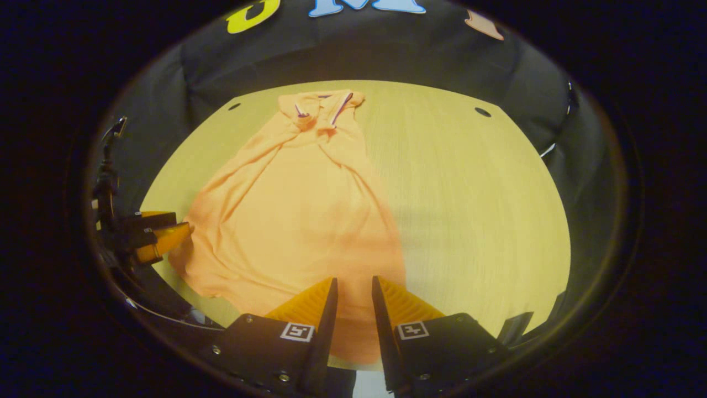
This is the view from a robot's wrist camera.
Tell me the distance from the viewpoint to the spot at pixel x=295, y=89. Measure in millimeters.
484
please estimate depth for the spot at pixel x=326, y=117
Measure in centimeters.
28.4
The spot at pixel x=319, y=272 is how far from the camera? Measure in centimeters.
16.9
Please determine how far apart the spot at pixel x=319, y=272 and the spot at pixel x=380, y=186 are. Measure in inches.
5.4
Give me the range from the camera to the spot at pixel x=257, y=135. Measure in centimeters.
28.1
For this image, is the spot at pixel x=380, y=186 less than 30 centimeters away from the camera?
yep
